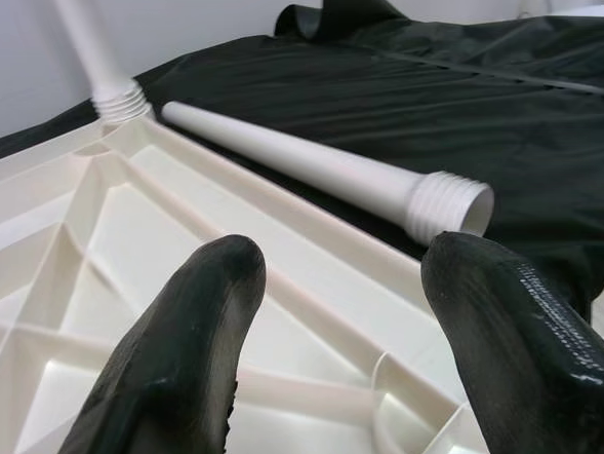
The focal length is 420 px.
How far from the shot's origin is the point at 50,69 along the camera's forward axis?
19.68 inches

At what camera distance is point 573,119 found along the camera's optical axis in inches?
15.48

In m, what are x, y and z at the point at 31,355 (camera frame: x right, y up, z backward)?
(-0.143, -0.068, -0.220)

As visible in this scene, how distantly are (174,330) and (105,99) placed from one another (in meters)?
0.359

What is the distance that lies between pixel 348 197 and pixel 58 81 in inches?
16.84

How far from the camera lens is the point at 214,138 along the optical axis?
0.382 m

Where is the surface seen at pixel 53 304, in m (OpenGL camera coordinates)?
(-0.149, -0.046, -0.250)

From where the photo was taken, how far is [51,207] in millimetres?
320

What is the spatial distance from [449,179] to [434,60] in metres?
0.394

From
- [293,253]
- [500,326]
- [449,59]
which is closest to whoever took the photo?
[500,326]

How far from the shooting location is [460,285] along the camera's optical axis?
0.081 m

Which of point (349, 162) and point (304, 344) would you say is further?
point (349, 162)

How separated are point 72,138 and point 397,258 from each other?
0.282m

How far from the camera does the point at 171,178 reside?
1.138ft

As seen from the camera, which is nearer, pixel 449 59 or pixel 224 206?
pixel 224 206

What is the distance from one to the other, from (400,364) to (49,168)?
297 mm

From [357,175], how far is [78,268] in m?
0.194

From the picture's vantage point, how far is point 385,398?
17.9 cm

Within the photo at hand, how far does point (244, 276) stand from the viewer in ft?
0.287

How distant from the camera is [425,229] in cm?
23.6

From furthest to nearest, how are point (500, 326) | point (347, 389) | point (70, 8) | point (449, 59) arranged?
1. point (449, 59)
2. point (70, 8)
3. point (347, 389)
4. point (500, 326)

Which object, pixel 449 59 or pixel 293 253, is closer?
pixel 293 253

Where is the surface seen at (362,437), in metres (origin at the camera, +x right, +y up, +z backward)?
(0.024, -0.084, -0.166)
